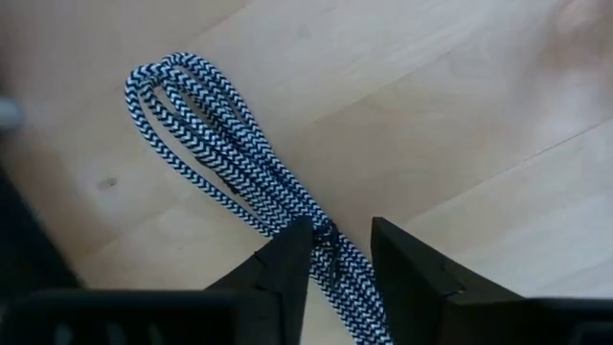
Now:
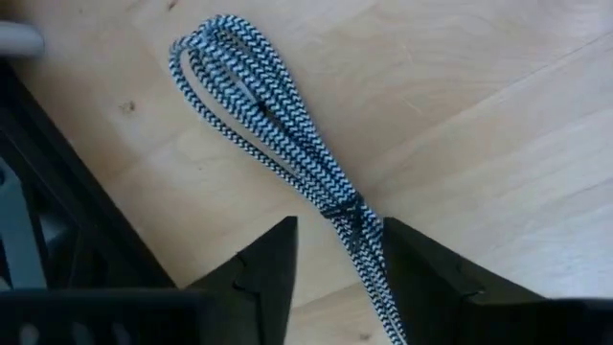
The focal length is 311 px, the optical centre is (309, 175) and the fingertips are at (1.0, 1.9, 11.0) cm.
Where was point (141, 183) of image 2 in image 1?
[116, 262]
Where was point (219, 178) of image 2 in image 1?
[201, 258]
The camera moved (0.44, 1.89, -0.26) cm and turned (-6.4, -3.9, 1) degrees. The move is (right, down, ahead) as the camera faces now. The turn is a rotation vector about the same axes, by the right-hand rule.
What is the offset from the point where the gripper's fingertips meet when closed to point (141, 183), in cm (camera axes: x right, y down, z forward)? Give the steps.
In image 1: (116, 262)
Lens distortion: small
Corrected for the turn = (116, 262) rotated by (6.4, 3.9, -1) degrees = (150, 226)
Disparity in y = 226 − 183 = 43 px
Pixels from centre = 226 − 175 = 51 px
Depth = (focal length × move down − pixels from centre × move ahead) / disparity = (311 × 1.89 − 51 × (-0.26)) / 43 = (587.79 − (-13.26)) / 43 = 601.05 / 43 = 14.0 cm
Right of the camera = (x − centre x) × depth / focal length = (141 − 309) × 14.0 / 311 = -7.6 cm
Down from the camera = (y − centre y) × depth / focal length = (183 − 175) × 14.0 / 311 = 0.4 cm
From the fingertips = (right, down, depth) − fingertips = (-7.6, 0.4, 14.0) − (1.0, 1.9, 11.0) = (-8.6, -1.5, 3.0) cm
Between the fingers? no
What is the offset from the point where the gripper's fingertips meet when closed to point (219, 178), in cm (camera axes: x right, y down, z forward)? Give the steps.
In image 1: (201, 258)
Lens distortion: small
Corrected for the turn = (201, 258) rotated by (6.4, 3.9, -1) degrees = (227, 222)
Disparity in y = 222 − 178 = 44 px
Pixels from centre = 222 − 175 = 47 px
Depth = (focal length × move down − pixels from centre × move ahead) / disparity = (311 × 1.89 − 47 × (-0.26)) / 44 = (587.79 − (-12.22)) / 44 = 600.01 / 44 = 13.6 cm
Right of the camera = (x − centre x) × depth / focal length = (219 − 309) × 13.6 / 311 = -3.9 cm
Down from the camera = (y − centre y) × depth / focal length = (178 − 175) × 13.6 / 311 = 0.1 cm
From the fingertips = (right, down, depth) − fingertips = (-3.9, 0.1, 13.6) − (1.0, 1.9, 11.0) = (-4.9, -1.8, 2.6) cm
Between the fingers? no
